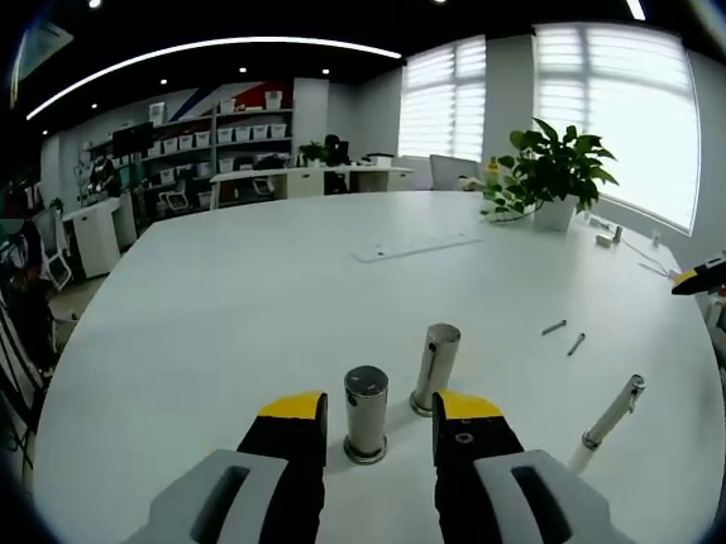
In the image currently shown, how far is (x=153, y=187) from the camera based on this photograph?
3.48m

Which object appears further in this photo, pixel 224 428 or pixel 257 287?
pixel 257 287

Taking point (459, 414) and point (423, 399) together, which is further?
point (423, 399)

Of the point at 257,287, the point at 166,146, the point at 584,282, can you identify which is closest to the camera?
the point at 257,287

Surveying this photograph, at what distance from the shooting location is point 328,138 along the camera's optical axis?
3471mm

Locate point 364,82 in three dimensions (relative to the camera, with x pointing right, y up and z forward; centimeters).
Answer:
(-1.0, 375.3, 436.1)

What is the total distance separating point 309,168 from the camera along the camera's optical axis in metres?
2.59

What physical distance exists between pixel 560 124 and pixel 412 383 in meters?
2.74

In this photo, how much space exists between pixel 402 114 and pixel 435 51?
47.82 inches

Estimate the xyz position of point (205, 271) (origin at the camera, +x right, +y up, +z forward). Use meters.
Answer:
(-0.237, 0.002, 0.353)

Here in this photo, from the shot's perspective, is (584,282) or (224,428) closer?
(224,428)

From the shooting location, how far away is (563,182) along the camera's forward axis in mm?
603

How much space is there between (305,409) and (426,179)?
3.74 meters

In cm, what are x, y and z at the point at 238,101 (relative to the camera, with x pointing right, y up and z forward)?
(-239.9, 322.3, 393.4)

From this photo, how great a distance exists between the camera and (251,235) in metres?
0.50

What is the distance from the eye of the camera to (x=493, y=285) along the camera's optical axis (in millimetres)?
336

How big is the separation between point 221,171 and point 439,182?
4.12 meters

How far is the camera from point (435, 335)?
0.14 meters

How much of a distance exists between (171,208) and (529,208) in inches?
172.99

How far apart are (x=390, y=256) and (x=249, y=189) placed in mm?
4343

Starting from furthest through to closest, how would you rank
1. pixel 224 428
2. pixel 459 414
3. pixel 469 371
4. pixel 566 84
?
pixel 566 84
pixel 469 371
pixel 224 428
pixel 459 414

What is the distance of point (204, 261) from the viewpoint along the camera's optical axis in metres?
0.39

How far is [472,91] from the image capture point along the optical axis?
2.50 metres
